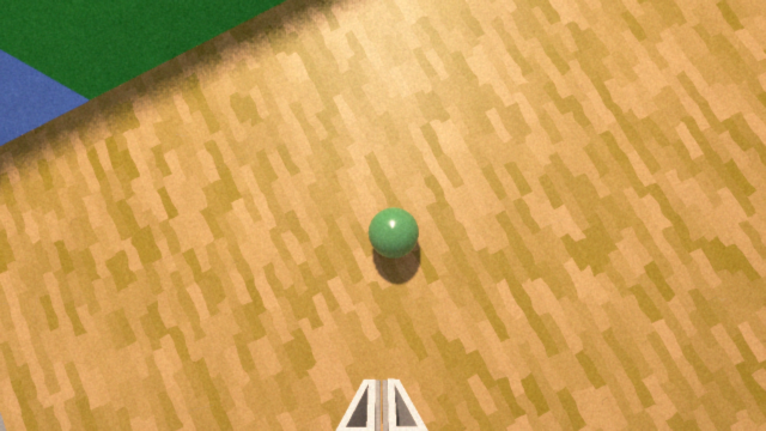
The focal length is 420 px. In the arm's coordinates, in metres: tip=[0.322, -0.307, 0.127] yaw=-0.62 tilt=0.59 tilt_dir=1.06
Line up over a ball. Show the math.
Ball: at (393, 232)
Going straight down, the gripper lands at: (400, 327)
Offset right in the image ≈ -0.003 m
Offset up in the image ≈ 0.071 m
Image right, in the arm's axes = (cos(yaw), sin(yaw)) = (cos(-0.62), sin(-0.62)) = (0.814, -0.581)
Image up, in the arm's axes = (-sin(yaw), cos(yaw)) = (0.581, 0.814)
Move = offset right × image right + offset up × image up = -0.003 × (0.814, -0.581) + 0.071 × (0.581, 0.814) = (0.039, 0.060) m
New position = tip + move = (0.322, -0.307) + (0.039, 0.060) = (0.361, -0.247) m
Distance to move = √(0.039² + 0.060²) = 0.072 m
Lined up to begin with (within 0.02 m)? 0.072 ≥ 0.02, so no
